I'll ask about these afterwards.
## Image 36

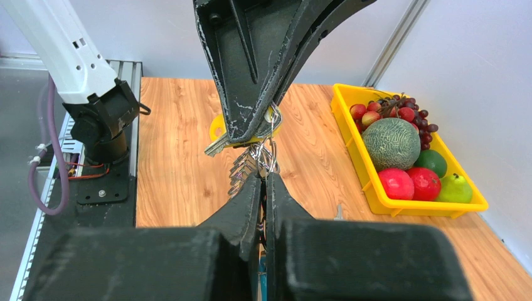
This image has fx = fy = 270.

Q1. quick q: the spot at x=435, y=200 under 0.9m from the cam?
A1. yes

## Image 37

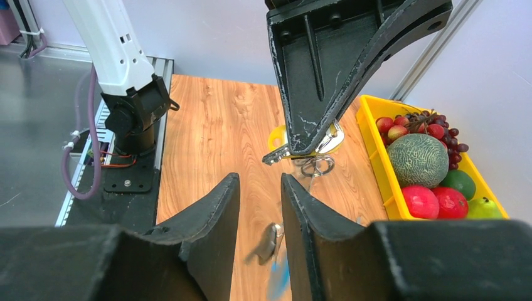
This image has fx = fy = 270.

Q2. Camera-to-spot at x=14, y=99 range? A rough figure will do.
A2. approximately 0.50m

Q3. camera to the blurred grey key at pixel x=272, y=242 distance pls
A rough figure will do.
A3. approximately 0.44m

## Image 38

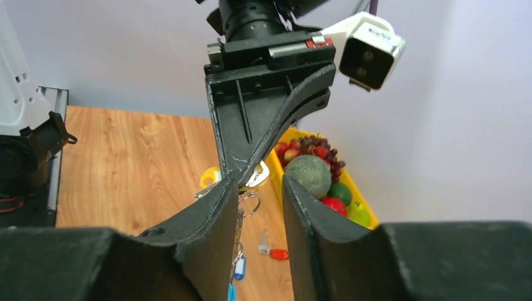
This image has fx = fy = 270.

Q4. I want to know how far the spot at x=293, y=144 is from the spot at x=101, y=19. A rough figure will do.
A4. approximately 0.55m

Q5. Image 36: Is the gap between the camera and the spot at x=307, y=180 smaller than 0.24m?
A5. no

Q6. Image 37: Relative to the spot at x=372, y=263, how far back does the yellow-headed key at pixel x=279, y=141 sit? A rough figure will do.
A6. approximately 0.14m

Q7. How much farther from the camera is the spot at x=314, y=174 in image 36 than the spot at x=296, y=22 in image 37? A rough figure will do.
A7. 0.42m

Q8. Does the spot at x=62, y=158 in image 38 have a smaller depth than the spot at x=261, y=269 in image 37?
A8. no

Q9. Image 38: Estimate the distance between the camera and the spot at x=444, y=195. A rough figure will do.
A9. approximately 0.62m

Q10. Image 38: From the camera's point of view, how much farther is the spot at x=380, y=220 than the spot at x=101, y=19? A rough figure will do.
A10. approximately 0.17m

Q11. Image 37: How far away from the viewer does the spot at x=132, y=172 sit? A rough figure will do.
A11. approximately 0.45m

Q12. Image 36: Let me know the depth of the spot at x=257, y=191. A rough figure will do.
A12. approximately 0.12m

